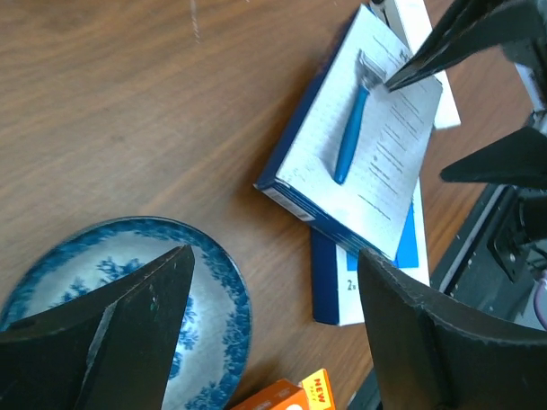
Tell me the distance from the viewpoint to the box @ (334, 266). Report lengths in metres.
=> 0.276 meters
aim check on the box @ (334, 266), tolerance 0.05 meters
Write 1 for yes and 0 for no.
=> 0
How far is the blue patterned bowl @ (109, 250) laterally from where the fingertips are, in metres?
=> 0.090 meters left
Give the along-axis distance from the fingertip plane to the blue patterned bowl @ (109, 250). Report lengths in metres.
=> 0.023 meters
